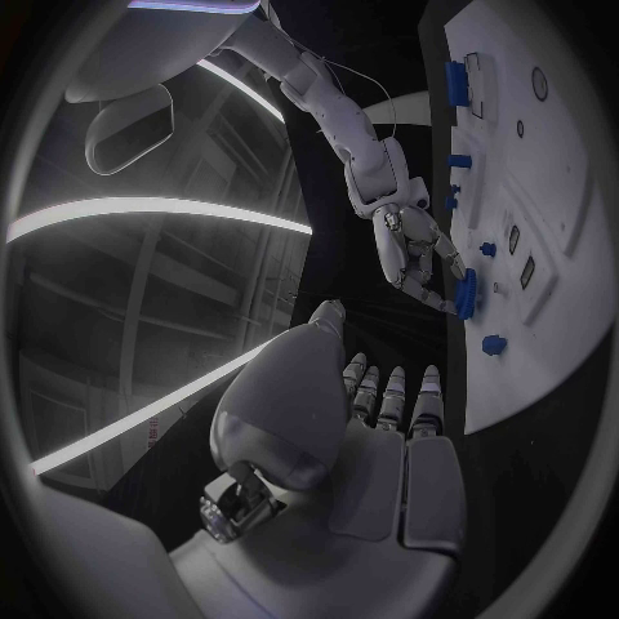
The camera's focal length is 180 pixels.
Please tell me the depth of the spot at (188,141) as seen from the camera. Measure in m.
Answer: 1.67m
